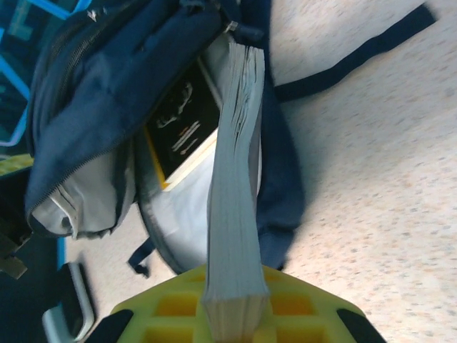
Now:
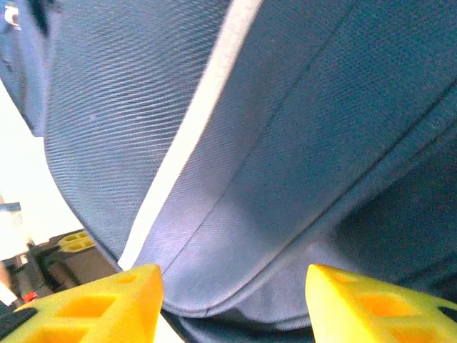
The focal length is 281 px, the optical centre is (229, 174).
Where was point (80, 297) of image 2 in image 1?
on the gripper
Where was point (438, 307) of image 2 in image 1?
on the gripper
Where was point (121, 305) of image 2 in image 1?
on the gripper
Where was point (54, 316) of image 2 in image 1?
on the gripper
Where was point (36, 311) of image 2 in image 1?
on the gripper
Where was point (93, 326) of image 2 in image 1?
on the gripper
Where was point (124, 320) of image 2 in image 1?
on the gripper
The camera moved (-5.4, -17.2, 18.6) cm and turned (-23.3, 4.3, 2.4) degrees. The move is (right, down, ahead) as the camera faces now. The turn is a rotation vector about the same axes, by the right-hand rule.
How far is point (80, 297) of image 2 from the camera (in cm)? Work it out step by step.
Match in image 1: it moves with the camera, so can't triangulate
Estimated depth ≈ 7.0 cm
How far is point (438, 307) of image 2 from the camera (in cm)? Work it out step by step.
Match in image 1: it moves with the camera, so can't triangulate
Estimated depth ≈ 6.2 cm
